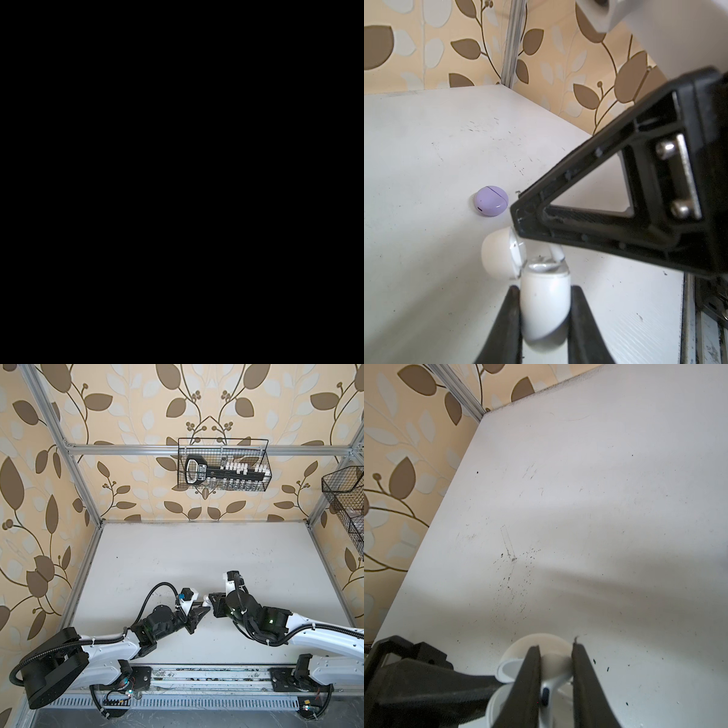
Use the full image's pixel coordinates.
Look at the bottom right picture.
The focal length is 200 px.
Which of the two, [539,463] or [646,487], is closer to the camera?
[646,487]

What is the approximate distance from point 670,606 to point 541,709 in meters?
0.181

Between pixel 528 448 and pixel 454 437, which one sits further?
pixel 454 437

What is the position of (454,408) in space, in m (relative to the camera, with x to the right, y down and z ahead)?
(-0.297, -0.424, 0.672)

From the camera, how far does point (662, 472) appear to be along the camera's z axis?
272 mm

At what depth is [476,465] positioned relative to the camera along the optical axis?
1.862 ft

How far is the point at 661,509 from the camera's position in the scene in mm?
255

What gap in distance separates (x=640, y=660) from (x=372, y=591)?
638 millimetres

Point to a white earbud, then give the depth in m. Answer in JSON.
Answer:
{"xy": [549, 692], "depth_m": 0.096}

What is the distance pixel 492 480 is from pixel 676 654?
18.30 inches

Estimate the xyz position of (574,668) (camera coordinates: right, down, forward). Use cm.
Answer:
(1.2, 4.6, 8.3)

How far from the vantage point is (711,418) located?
0.863ft

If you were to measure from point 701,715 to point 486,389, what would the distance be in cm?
82.2

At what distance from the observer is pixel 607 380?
1.351ft

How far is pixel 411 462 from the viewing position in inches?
23.20

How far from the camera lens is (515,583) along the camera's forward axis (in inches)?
13.29

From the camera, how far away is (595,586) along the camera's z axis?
0.264 meters

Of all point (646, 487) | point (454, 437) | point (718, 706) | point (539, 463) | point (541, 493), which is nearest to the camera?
point (718, 706)
